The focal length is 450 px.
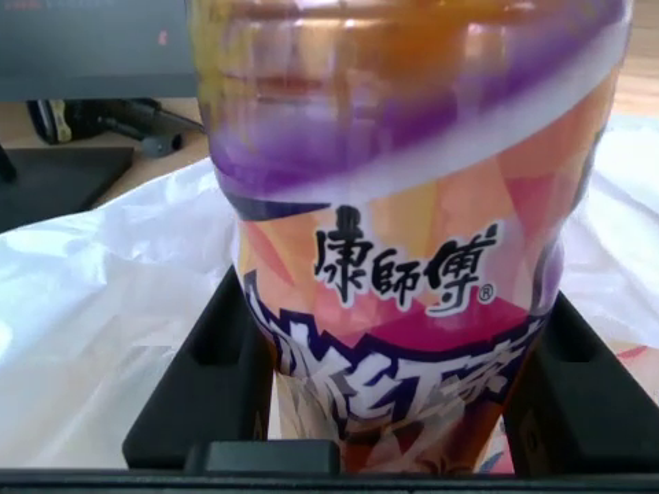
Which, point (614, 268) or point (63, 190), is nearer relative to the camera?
point (614, 268)

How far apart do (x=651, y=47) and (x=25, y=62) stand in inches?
16.87

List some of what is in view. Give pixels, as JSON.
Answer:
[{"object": "bag", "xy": [32, 345]}, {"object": "bottle", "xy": [409, 206]}]

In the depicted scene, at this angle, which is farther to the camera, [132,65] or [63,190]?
[63,190]

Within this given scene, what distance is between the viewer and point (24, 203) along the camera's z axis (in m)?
0.40

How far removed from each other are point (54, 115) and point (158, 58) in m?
0.27

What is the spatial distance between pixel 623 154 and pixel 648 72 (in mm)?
230

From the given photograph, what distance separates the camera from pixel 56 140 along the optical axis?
499 mm

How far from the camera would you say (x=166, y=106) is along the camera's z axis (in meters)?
0.52

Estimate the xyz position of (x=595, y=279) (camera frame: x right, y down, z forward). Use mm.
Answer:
(96, 12, 159)

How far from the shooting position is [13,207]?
0.40 meters

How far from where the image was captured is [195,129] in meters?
0.51

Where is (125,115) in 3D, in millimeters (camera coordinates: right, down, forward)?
(-226, -145, 505)

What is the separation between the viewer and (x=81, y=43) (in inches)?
11.81

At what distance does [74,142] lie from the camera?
0.50 meters

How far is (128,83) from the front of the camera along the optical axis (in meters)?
0.31

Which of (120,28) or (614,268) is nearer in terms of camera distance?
(614,268)

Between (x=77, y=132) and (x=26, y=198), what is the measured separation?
0.13m
